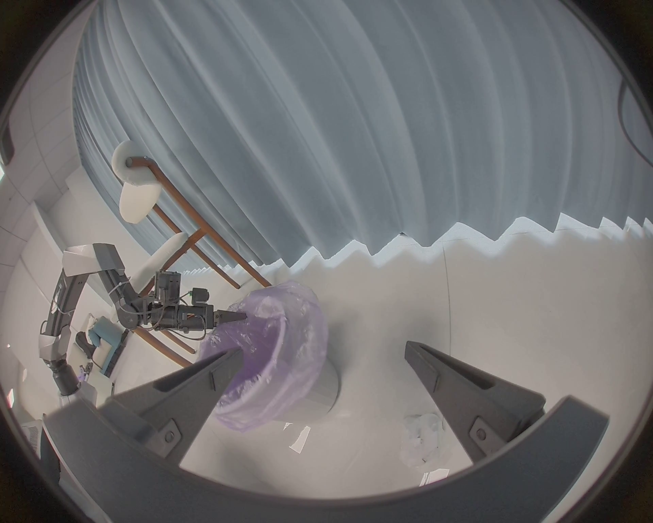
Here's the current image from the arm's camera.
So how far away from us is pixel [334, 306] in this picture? 53.9 centimetres.
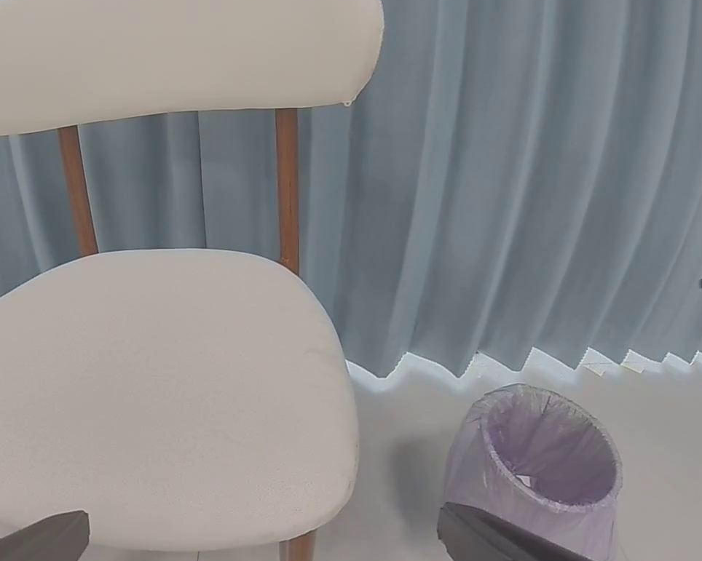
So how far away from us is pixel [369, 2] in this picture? 29.8 centimetres.
